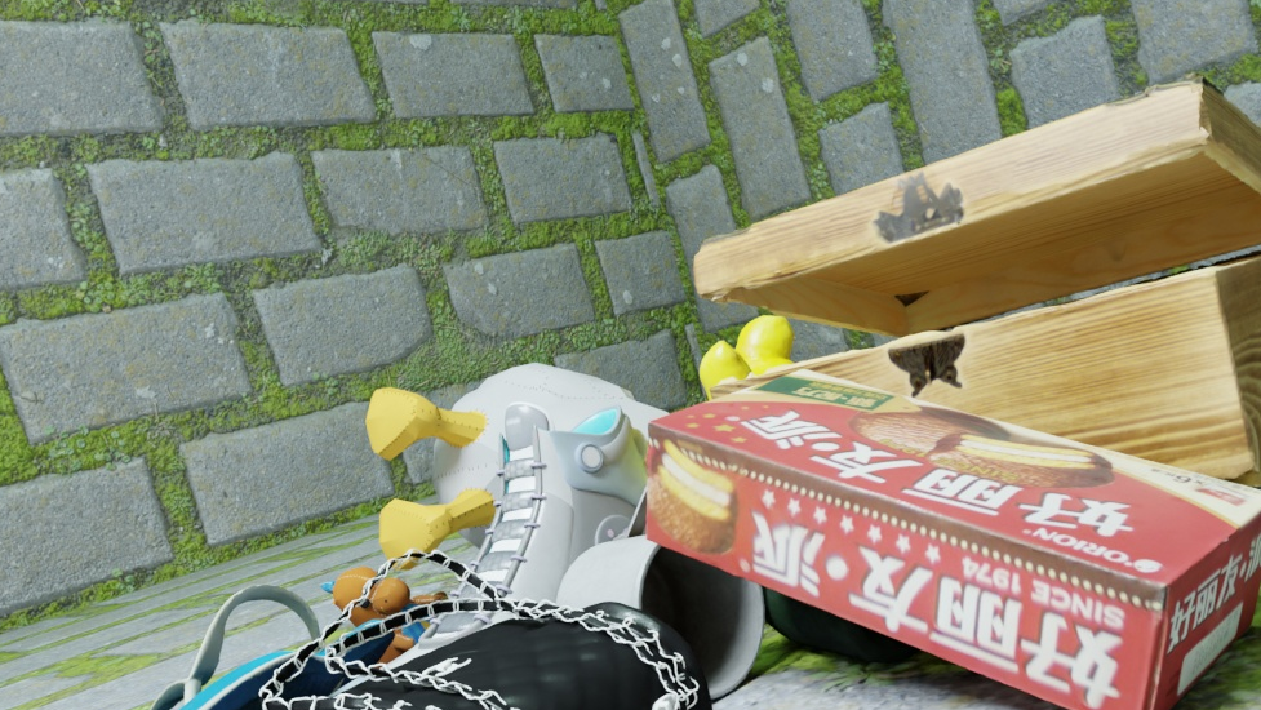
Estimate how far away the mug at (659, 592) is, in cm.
58.7
